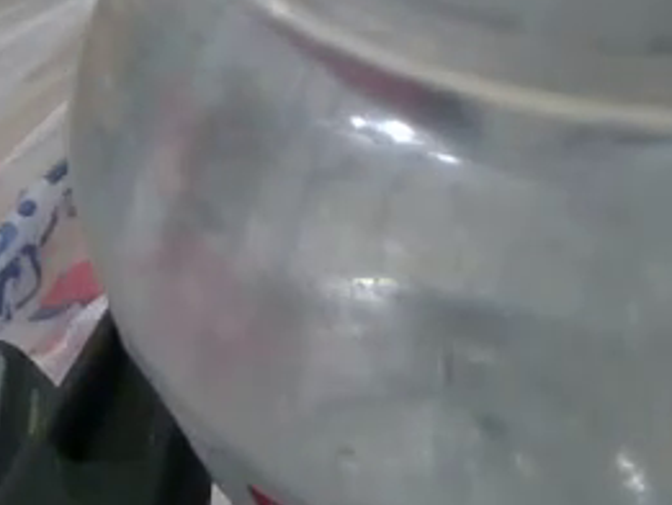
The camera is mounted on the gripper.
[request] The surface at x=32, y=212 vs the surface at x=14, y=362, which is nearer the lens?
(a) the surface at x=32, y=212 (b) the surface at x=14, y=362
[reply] b
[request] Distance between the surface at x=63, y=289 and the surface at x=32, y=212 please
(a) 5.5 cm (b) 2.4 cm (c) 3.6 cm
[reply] b
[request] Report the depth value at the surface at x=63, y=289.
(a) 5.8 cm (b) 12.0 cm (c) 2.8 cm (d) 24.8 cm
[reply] d
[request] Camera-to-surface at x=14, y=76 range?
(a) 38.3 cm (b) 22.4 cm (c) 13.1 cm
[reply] b
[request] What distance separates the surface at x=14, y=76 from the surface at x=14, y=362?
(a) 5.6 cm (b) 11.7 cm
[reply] b
